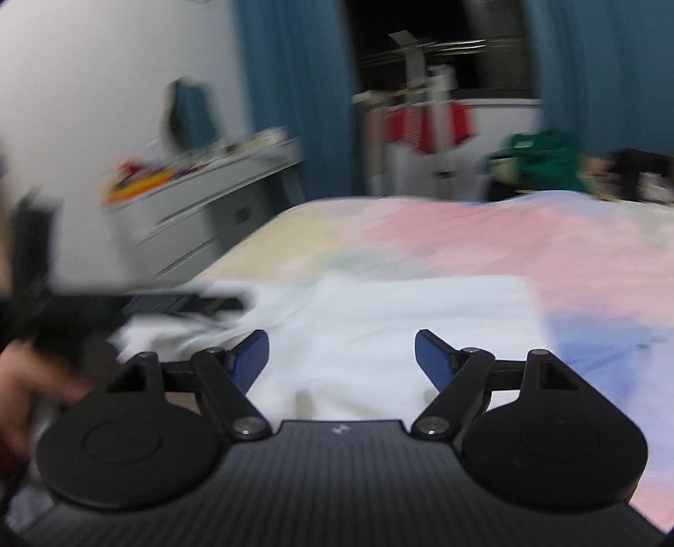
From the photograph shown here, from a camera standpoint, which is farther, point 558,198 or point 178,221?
point 178,221

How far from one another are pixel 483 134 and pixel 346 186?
3.067ft

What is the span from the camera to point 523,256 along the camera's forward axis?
1.473 feet

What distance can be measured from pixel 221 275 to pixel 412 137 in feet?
3.281

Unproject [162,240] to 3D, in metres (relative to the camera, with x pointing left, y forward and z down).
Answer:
(0.771, 1.183, -0.100)

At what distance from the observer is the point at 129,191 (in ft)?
3.458

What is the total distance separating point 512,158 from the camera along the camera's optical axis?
1292mm

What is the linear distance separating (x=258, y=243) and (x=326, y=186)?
150.2cm

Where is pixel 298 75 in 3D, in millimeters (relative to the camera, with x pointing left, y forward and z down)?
(298, 1785, -1233)

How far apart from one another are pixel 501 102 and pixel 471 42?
46.5 cm

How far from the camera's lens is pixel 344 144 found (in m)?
1.902

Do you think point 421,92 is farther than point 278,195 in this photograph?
No

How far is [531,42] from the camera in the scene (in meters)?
1.227

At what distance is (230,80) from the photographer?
5.950 ft

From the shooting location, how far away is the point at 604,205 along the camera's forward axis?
1.613ft

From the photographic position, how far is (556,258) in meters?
0.419

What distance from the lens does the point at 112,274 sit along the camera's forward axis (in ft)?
4.182

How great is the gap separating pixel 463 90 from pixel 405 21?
0.631 m

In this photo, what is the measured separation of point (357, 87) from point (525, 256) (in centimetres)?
169.2

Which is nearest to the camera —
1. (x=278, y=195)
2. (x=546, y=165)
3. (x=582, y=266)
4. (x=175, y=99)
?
(x=582, y=266)

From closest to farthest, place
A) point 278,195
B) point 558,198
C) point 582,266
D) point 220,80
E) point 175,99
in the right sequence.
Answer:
point 582,266 < point 558,198 < point 175,99 < point 220,80 < point 278,195

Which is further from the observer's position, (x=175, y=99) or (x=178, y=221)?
(x=175, y=99)

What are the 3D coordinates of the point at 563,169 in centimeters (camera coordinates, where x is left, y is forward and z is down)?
(-92.5, 104.9, -39.5)
